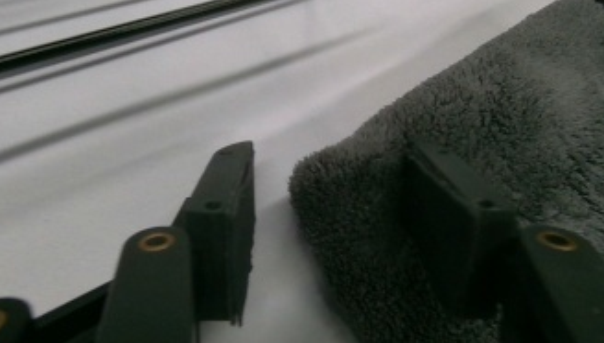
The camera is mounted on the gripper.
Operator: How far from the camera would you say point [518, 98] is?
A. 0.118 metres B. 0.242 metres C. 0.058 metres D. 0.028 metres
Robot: A. 0.118 metres
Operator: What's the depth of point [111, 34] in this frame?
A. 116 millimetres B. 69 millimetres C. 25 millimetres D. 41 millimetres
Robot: A. 116 millimetres
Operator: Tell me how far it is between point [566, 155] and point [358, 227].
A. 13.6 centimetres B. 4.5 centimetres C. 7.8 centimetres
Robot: C. 7.8 centimetres
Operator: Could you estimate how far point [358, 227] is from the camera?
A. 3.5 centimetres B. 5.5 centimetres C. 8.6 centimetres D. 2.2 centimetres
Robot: C. 8.6 centimetres
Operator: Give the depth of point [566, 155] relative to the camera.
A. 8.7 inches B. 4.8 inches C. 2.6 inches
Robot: B. 4.8 inches
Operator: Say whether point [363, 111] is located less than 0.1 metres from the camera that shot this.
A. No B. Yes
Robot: A. No
